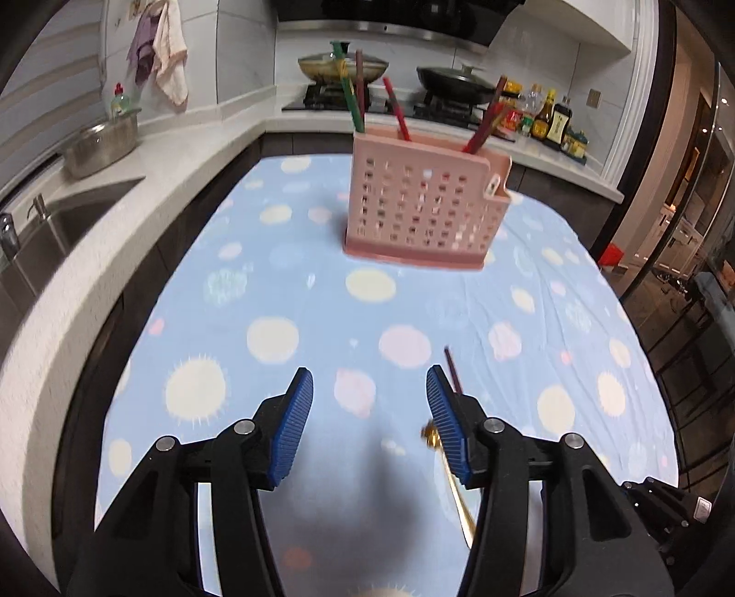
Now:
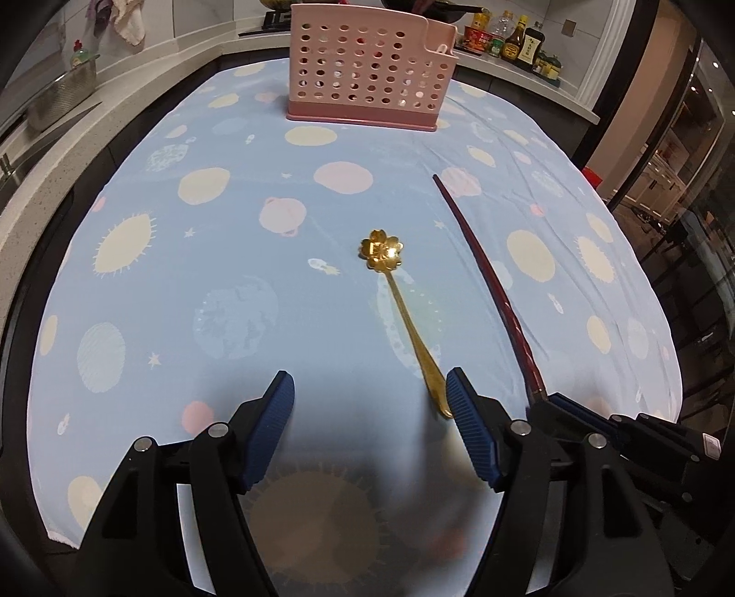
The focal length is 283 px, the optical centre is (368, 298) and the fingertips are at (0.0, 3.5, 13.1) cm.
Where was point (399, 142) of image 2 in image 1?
[452, 295]
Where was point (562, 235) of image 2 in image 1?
[585, 378]
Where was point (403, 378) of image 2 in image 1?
[447, 528]
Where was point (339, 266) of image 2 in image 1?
[405, 446]
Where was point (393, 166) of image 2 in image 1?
[448, 329]
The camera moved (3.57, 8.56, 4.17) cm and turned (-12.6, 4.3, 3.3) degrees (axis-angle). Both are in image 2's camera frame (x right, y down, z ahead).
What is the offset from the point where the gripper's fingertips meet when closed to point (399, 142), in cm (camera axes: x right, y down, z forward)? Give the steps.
In image 1: (452, 295)
Lens distortion: too large to triangulate
Estimated depth: about 26.5 cm
Right of the camera: about 3.3 cm
Down from the camera: about -16.4 cm
From the fingertips = (right, down, depth) - fingertips = (3.3, -16.4, 26.5) - (0.0, 3.5, 13.1) = (3.3, -19.9, 13.4) cm
Is that point where the fingertips would close? no
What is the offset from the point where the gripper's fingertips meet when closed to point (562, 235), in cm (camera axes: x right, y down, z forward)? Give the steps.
In image 1: (585, 378)
Lens distortion: too large to triangulate
Estimated depth: about 23.3 cm
Right of the camera: about 19.8 cm
Down from the camera: about -6.4 cm
From the fingertips = (right, down, depth) - fingertips = (19.8, -6.4, 23.3) - (0.0, 3.5, 13.1) = (19.8, -9.9, 10.2) cm
Is that point where the fingertips would close? no
